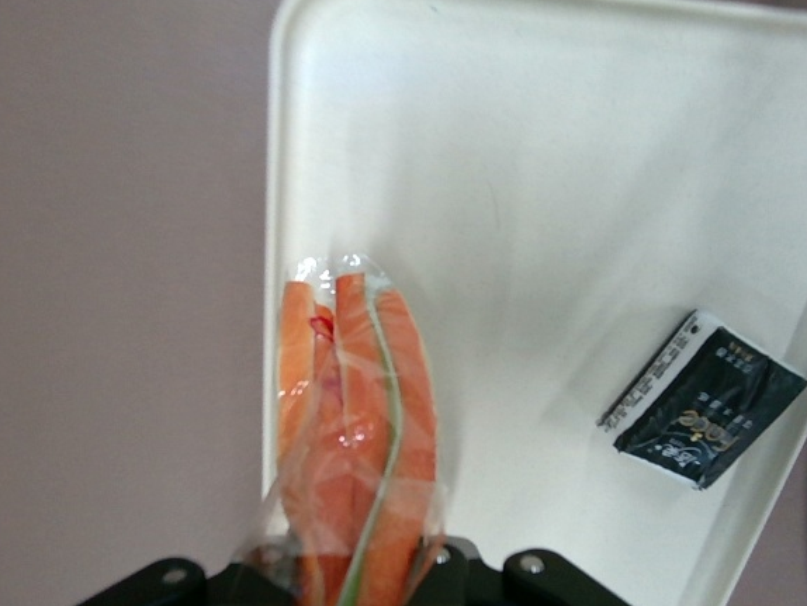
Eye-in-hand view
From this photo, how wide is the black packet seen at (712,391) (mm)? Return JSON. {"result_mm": 67}
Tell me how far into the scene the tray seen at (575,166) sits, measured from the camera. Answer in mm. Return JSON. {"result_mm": 225}
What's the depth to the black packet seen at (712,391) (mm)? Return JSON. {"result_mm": 233}
